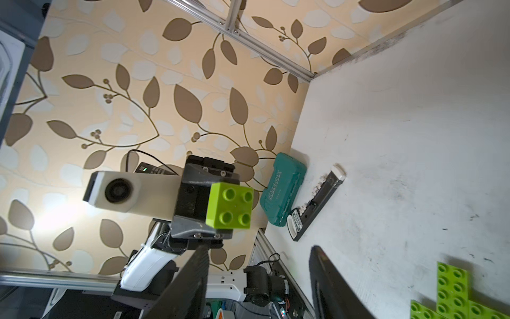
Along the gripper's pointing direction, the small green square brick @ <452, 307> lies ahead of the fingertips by 6.7 cm.
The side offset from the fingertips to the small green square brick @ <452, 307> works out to 25.4 cm right.
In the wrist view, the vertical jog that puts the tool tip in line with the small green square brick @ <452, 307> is 18.5 cm down.
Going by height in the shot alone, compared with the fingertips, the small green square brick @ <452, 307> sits lower.
